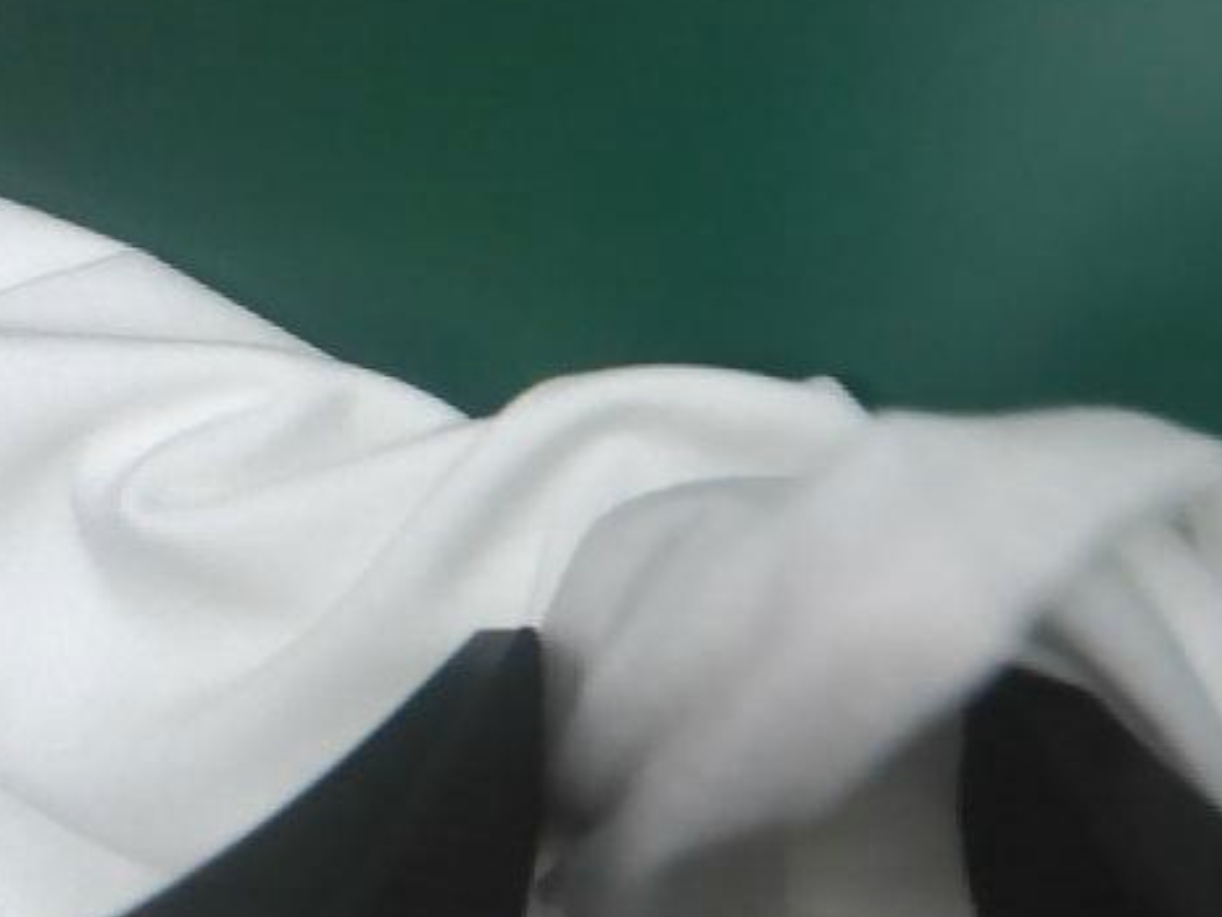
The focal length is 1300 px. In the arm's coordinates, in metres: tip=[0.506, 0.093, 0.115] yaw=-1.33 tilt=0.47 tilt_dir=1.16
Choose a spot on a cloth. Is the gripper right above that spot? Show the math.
Cloth: pixel (196, 538)
Spot straight below the gripper: (755, 725)
Offset right in the picture: about -0.081 m
Offset up in the picture: about 0.007 m
Picture right, in the arm's axes = (cos(yaw), sin(yaw)) = (cos(-1.33), sin(-1.33)) = (0.238, -0.971)
Picture up, in the arm's axes = (-sin(yaw), cos(yaw)) = (0.971, 0.238)
Move = offset right * picture right + offset up * picture up = -0.081 * (0.238, -0.971) + 0.007 * (0.971, 0.238) = (-0.012, 0.080) m
New position = tip + move = (0.506, 0.093) + (-0.012, 0.080) = (0.494, 0.173) m
Length of the move = sqrt((-0.012)^2 + 0.080^2) = 0.081 m
Lined up (within 0.02 m)? 0.081 >= 0.02, so no
